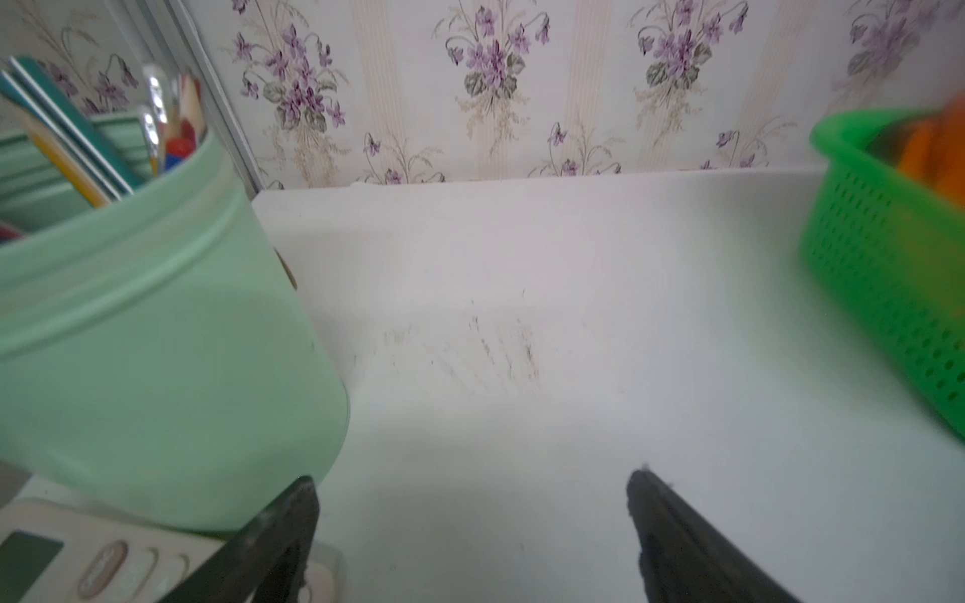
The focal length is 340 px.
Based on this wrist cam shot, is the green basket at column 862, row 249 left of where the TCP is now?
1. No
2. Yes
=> 1. No
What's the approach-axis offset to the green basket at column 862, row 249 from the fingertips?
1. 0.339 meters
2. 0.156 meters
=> 2. 0.156 meters
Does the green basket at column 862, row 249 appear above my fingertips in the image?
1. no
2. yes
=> 2. yes
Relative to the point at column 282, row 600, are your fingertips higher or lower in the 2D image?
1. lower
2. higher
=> 2. higher
